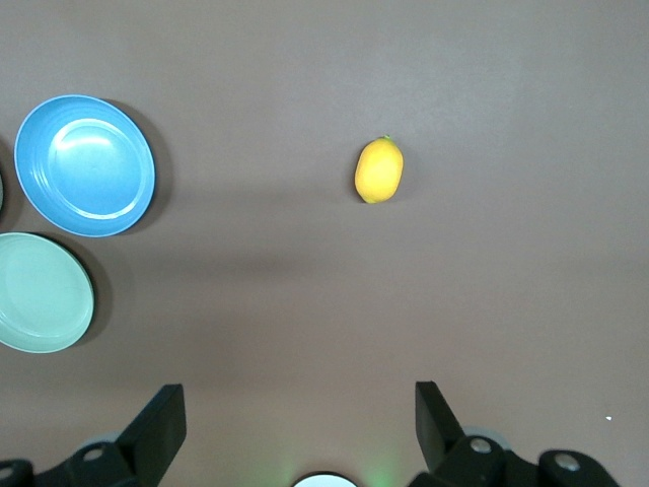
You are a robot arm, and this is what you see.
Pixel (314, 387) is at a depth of 64.4 cm.
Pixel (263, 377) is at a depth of 64.3 cm.
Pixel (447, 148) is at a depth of 54.7 cm.
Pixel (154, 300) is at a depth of 61.6 cm.
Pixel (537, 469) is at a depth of 10.0 cm.
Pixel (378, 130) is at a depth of 54.4 cm.
